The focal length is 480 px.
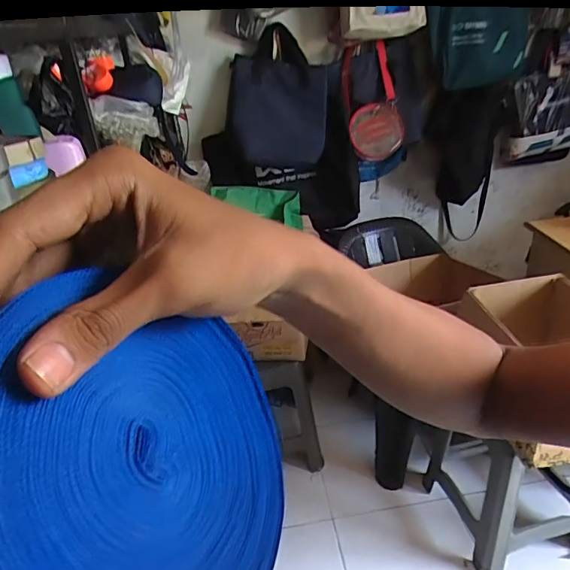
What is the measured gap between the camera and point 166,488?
0.178 metres

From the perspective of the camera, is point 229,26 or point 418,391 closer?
point 418,391

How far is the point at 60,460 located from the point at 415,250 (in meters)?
1.873

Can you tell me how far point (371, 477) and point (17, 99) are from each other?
1540 mm

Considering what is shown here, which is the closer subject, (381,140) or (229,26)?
(229,26)

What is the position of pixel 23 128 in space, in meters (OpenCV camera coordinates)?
(-0.334, -0.200, 0.614)

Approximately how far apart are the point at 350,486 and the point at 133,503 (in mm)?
1603

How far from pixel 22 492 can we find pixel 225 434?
87 mm

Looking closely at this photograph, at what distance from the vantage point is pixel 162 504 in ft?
0.574

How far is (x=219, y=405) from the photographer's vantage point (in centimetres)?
21.2

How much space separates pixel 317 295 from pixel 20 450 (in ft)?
0.467

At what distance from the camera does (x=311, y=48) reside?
1.473 meters

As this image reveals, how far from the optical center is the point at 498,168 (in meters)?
2.098

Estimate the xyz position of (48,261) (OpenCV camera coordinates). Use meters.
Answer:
(-0.090, -0.009, 0.183)

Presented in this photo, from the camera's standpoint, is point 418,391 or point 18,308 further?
point 418,391

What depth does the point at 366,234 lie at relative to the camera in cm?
182.1

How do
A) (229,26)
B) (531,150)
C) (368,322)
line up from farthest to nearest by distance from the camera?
1. (531,150)
2. (229,26)
3. (368,322)

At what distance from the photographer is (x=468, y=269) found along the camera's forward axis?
5.890 feet

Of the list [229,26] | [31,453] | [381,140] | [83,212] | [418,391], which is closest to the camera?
[31,453]

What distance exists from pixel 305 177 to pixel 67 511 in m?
1.740

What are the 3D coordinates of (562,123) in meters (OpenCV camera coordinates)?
(1.162, -0.675, 2.005)

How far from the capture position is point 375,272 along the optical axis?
169.5 cm

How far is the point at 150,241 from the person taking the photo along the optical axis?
0.181m
